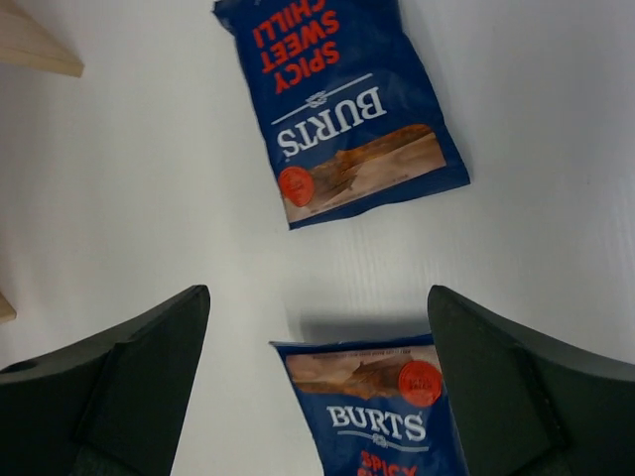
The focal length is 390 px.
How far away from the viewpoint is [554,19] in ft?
0.71

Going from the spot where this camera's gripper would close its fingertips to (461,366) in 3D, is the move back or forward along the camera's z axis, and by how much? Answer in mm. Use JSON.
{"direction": "back", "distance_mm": 36}

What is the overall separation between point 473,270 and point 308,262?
12.7 centimetres

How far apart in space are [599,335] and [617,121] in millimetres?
125

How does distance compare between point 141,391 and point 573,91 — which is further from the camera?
point 573,91

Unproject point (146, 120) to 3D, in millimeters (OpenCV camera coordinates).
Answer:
(-169, -118, 372)

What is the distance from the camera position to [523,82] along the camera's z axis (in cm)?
22.8

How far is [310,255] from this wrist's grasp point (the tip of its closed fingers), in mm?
167

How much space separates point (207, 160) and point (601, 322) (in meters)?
0.32

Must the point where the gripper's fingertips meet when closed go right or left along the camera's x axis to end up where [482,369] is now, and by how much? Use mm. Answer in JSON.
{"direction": "right", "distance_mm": 43}

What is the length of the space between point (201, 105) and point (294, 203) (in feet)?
0.43

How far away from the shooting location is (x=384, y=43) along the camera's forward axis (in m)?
0.24

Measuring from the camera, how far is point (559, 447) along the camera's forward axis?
6.8cm

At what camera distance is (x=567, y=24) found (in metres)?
0.21

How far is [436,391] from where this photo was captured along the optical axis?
259mm

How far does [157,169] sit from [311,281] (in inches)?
7.58

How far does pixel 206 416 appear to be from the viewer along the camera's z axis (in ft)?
1.34

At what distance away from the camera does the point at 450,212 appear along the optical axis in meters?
0.26

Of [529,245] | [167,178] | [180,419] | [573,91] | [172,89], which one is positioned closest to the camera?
[180,419]

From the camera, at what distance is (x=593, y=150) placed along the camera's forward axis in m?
0.22

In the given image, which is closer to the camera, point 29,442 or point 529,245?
point 29,442

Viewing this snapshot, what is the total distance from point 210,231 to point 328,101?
0.17 meters

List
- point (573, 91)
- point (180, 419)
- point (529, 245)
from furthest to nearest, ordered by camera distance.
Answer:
point (529, 245) > point (573, 91) > point (180, 419)

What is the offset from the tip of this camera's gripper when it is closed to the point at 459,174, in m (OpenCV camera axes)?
(0.090, -0.063, 0.097)

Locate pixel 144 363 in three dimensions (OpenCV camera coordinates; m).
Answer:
(-0.043, 0.030, 0.095)

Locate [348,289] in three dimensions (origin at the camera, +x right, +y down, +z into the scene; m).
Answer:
(0.021, 0.037, 0.305)

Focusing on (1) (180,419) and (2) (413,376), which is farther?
(2) (413,376)
